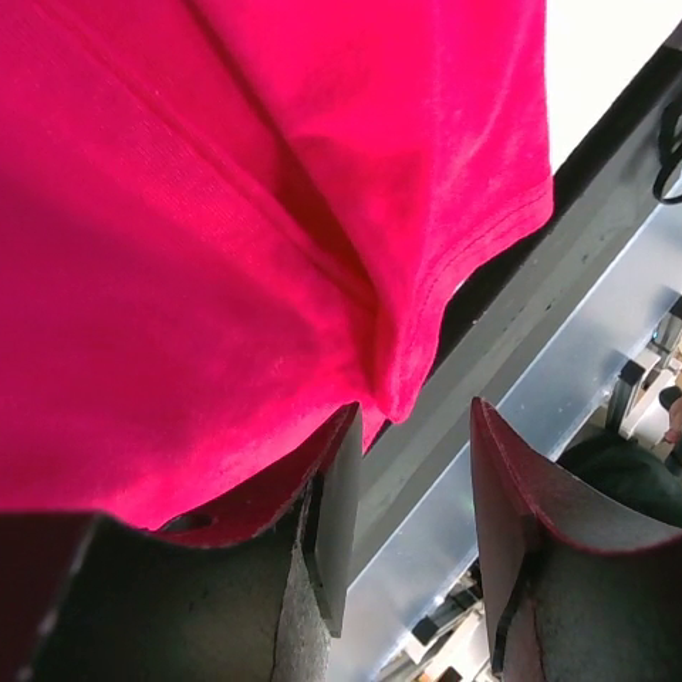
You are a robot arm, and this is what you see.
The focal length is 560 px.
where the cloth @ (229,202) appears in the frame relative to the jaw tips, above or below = above
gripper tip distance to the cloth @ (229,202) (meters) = 0.07
